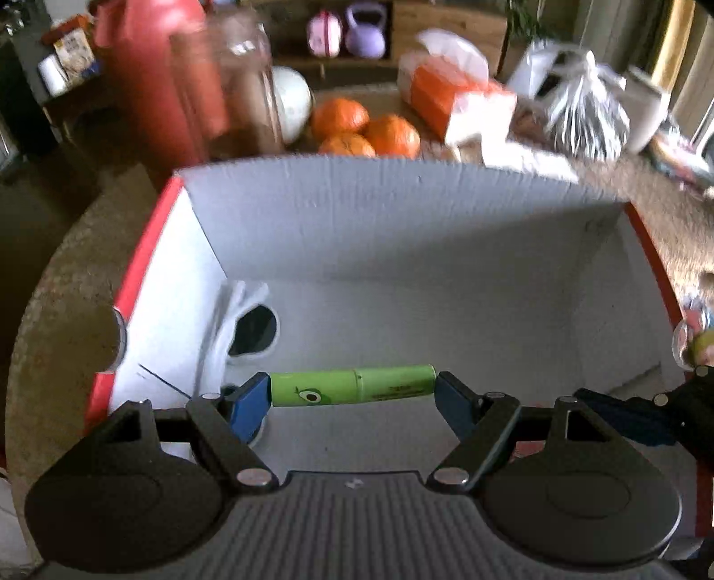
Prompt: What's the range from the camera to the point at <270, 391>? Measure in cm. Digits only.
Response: 12.9

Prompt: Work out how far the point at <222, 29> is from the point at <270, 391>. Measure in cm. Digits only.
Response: 19.8

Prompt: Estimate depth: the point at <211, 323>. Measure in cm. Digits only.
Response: 21.0

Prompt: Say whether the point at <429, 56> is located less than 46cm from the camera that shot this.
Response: Yes.

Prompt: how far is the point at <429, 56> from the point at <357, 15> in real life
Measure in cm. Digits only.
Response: 116.9

